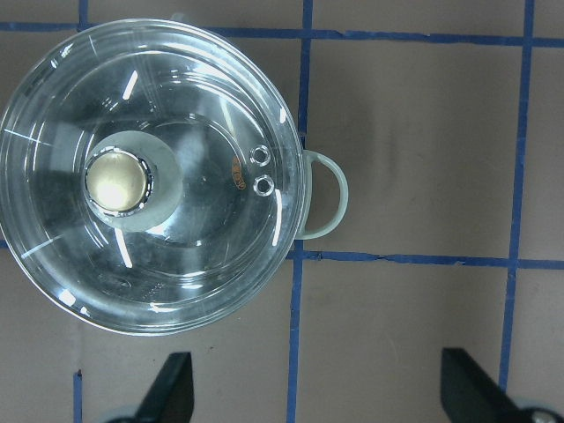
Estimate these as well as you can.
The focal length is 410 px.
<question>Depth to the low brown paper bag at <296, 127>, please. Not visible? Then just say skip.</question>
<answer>skip</answer>
<question>What distance is the spot at pixel <270, 167> from the camera at?</question>
<answer>around 12.8 in</answer>
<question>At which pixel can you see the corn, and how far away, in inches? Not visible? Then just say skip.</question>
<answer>skip</answer>
<question>Depth to the lid at <154, 176>, please. Not visible? Then just say skip.</question>
<answer>around 10.4 in</answer>
<question>How far does the camera sit from the spot at pixel <447, 159>?</question>
<answer>around 17.4 in</answer>
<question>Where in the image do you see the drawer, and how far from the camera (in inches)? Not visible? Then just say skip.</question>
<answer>skip</answer>
